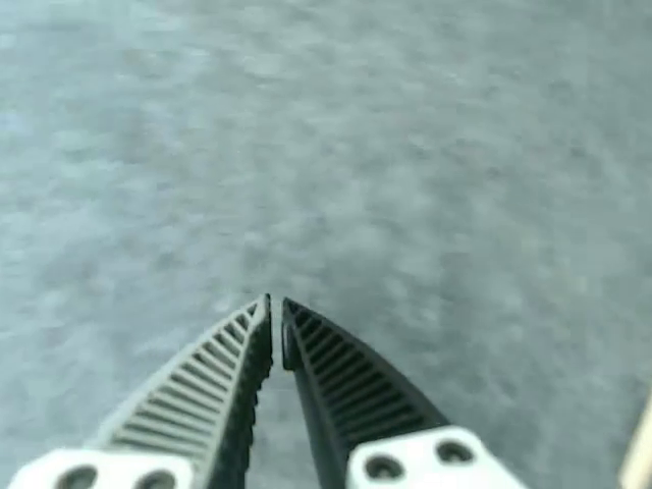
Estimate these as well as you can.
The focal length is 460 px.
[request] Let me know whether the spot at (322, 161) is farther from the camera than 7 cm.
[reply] Yes
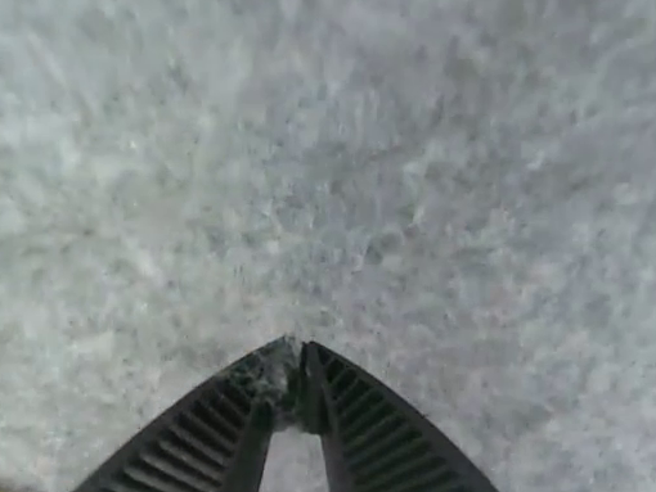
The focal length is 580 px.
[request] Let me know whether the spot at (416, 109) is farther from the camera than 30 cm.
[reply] No
